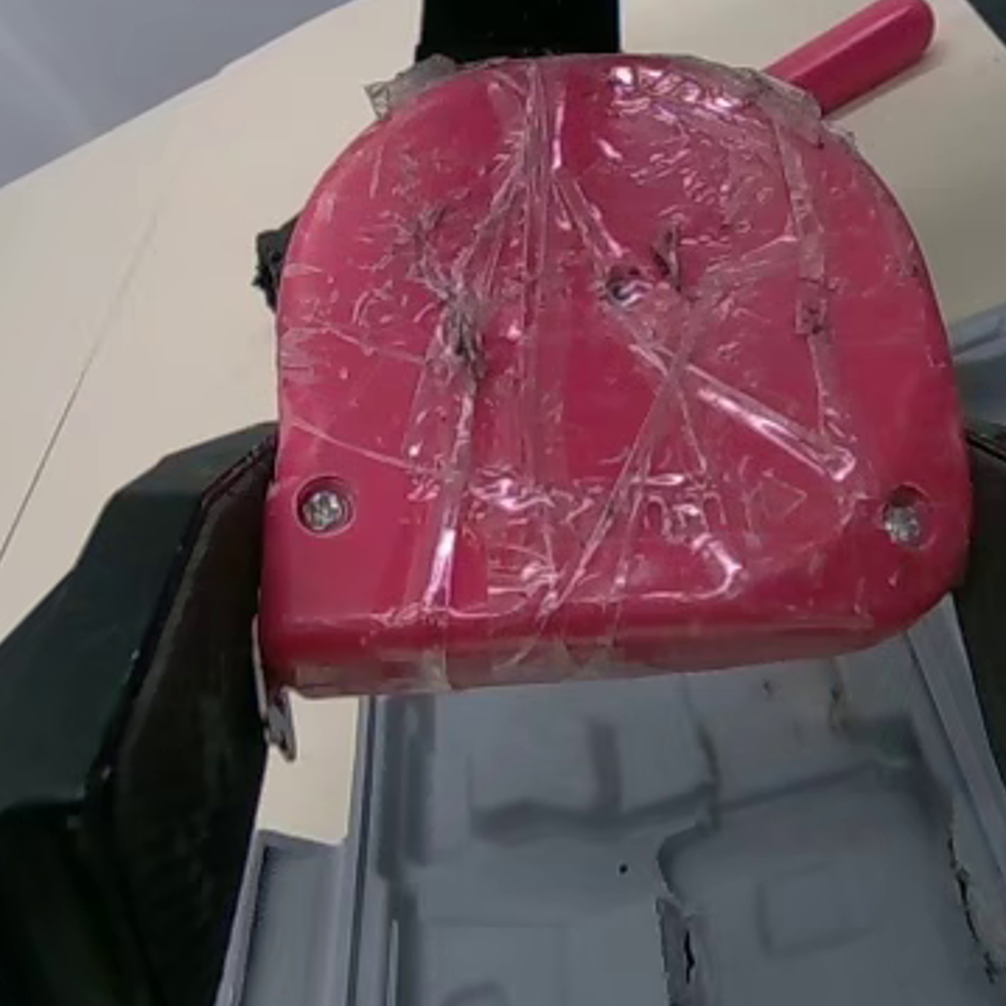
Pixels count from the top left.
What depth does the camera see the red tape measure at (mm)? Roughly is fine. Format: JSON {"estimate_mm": 88}
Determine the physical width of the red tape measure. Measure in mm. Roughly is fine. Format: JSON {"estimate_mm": 55}
